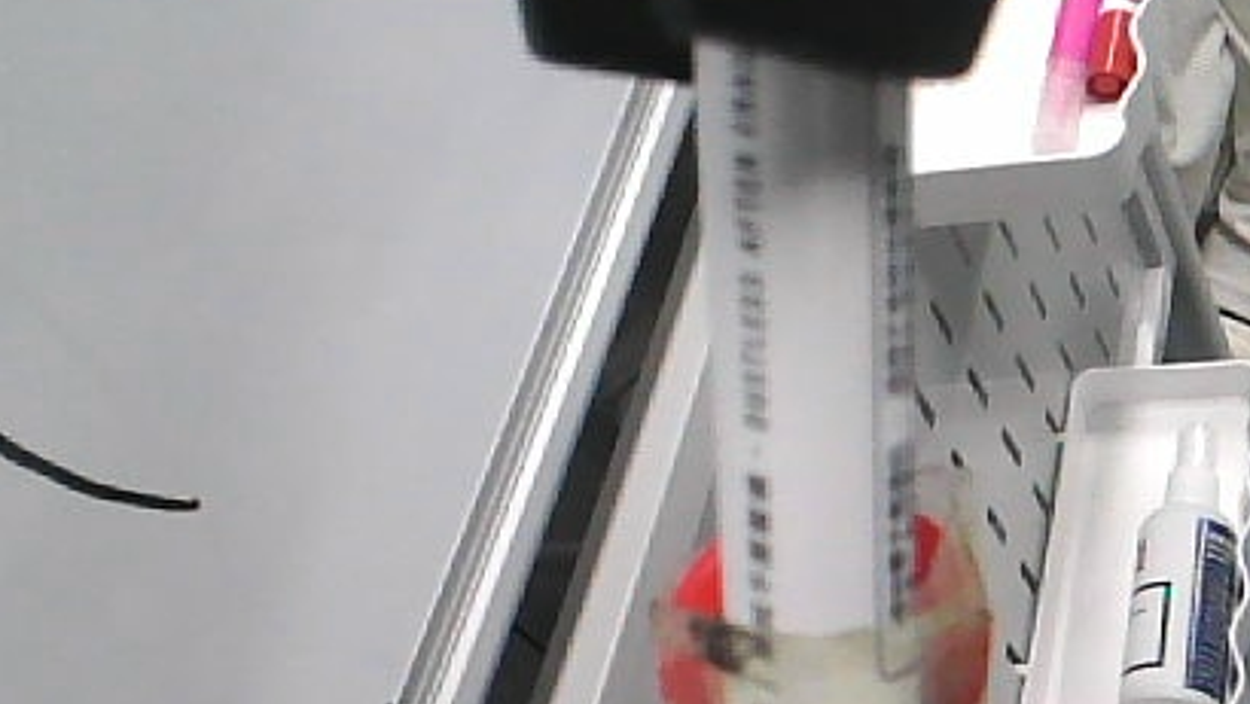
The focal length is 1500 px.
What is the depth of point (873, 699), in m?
0.108
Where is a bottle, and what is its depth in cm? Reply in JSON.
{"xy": [1178, 672], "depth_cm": 59.0}
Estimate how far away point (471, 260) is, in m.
0.316
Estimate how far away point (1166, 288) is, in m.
0.837
